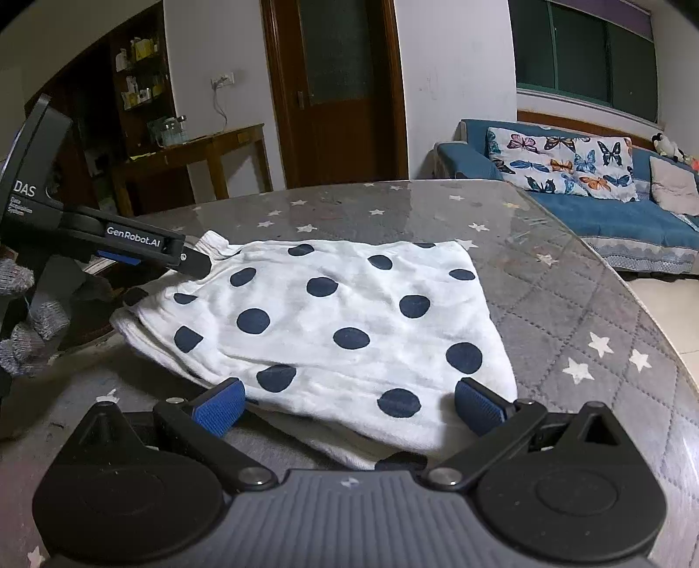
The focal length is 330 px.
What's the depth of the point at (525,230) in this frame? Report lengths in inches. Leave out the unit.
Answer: 13.5
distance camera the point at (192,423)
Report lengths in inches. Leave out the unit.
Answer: 3.0
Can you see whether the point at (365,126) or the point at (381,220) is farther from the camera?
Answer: point at (365,126)
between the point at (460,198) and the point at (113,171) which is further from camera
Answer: point at (113,171)
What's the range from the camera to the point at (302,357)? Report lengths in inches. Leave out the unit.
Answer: 6.6
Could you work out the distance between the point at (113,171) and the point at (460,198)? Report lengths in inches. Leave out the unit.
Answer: 76.9
